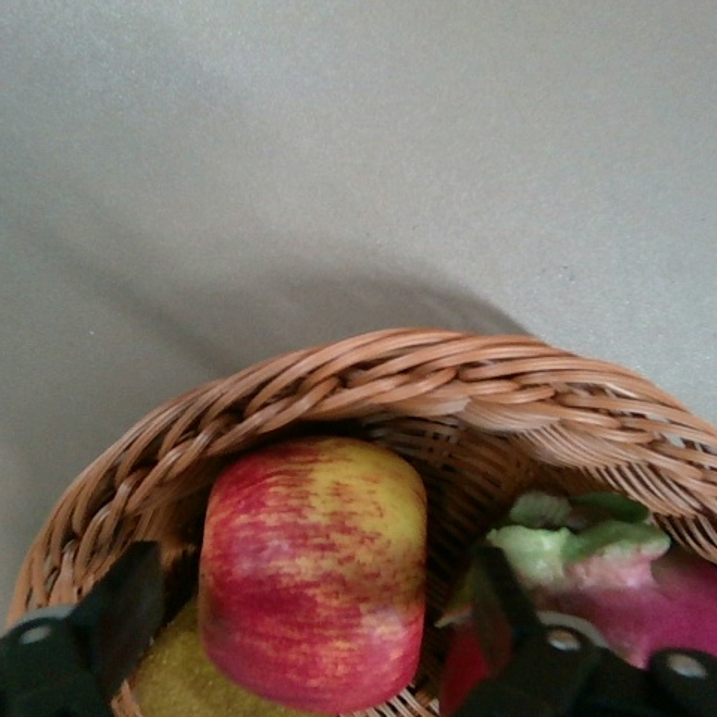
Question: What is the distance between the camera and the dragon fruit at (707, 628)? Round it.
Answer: 14 cm.

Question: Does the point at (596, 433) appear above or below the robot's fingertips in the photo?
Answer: Above.

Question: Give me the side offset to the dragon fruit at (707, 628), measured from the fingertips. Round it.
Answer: 9 cm right.

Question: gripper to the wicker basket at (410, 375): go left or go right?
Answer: Right.

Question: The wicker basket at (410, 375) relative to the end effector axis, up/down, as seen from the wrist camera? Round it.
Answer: 6 cm up.

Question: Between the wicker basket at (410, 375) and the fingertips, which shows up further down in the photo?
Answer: The fingertips.

